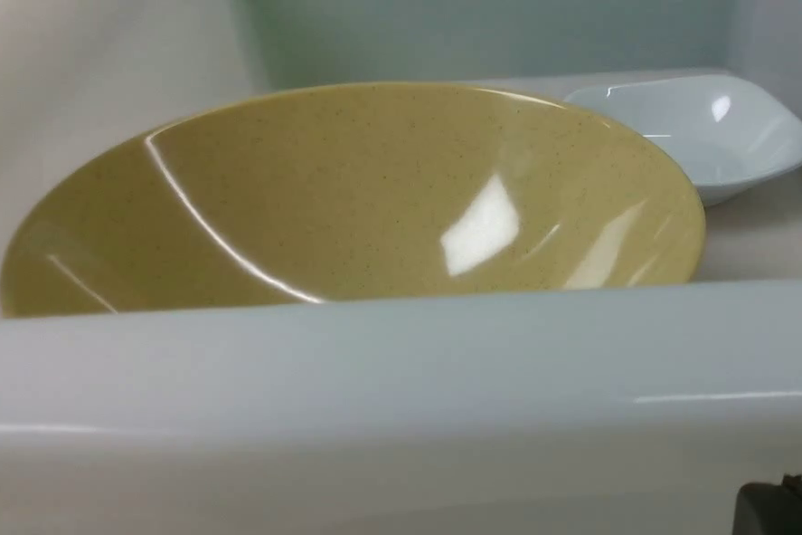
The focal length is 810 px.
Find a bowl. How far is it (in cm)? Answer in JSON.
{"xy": [351, 199], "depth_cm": 35.5}
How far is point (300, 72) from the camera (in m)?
0.585
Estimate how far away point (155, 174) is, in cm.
30.9
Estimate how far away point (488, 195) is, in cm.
35.4
